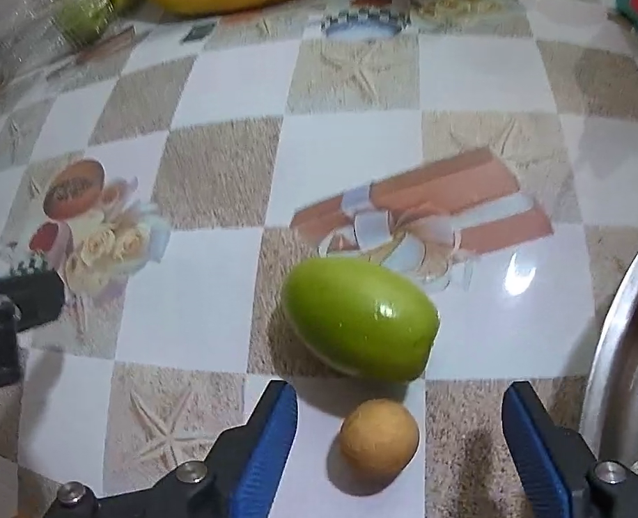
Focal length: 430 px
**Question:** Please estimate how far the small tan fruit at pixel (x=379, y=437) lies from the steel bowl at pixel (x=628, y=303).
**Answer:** About 8.7 centimetres.

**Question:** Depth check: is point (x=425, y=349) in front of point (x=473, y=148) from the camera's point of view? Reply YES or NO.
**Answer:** YES

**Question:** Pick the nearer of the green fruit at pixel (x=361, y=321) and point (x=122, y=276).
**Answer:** The green fruit at pixel (x=361, y=321) is closer.

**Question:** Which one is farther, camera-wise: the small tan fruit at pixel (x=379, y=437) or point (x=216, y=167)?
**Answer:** My answer is point (x=216, y=167).

